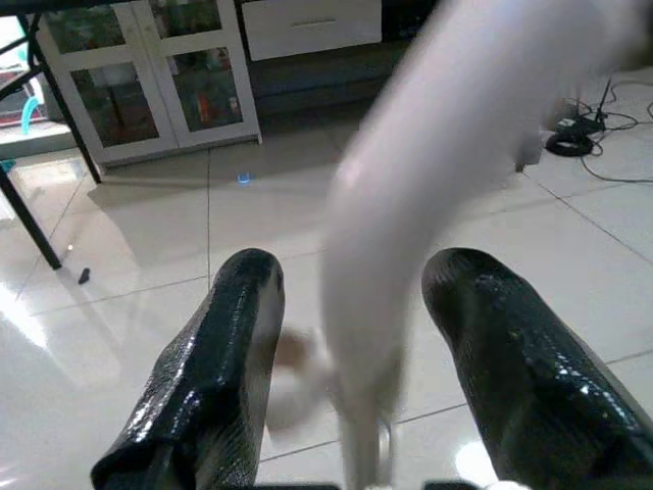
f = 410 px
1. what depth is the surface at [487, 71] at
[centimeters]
7.0
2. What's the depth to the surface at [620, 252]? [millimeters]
982
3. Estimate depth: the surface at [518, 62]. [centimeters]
6.8
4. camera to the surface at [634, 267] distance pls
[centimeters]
94.0
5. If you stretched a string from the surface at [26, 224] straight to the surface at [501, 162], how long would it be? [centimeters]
133.9
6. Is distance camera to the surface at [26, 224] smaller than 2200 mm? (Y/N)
Y
